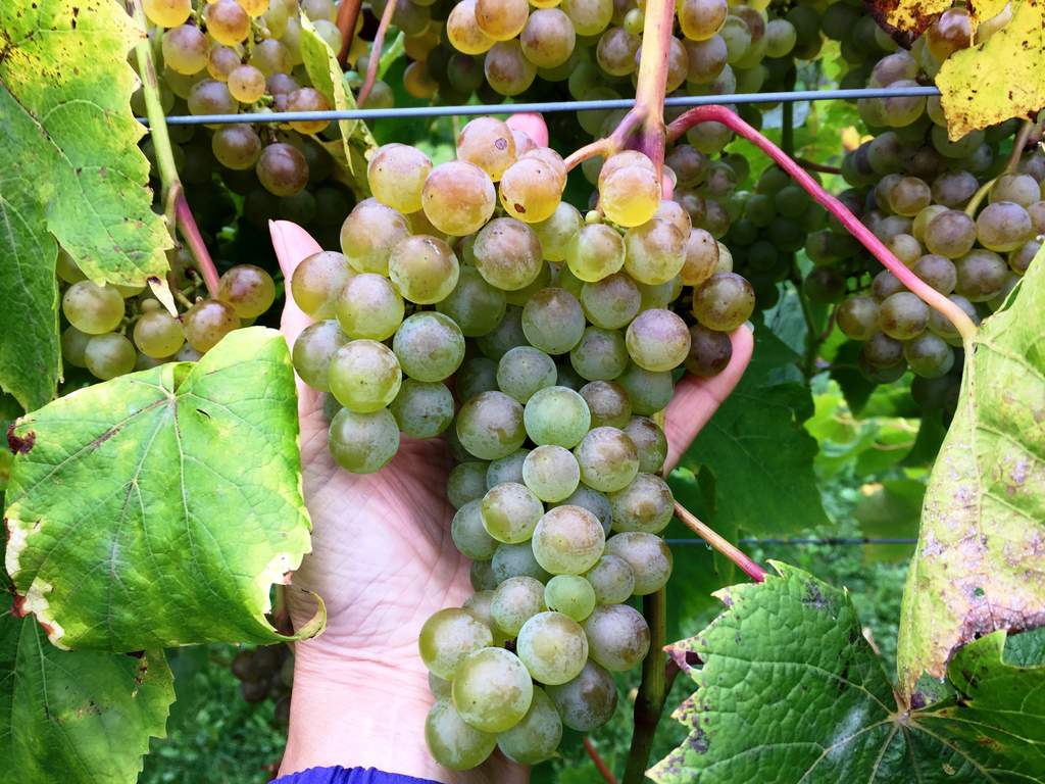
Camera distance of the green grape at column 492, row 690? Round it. Roughly 32 cm
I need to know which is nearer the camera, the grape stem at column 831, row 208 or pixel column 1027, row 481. Pixel column 1027, row 481
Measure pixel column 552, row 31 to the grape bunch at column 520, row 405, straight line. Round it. Roughly 11 cm
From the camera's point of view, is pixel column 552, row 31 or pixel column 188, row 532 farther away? Pixel column 552, row 31
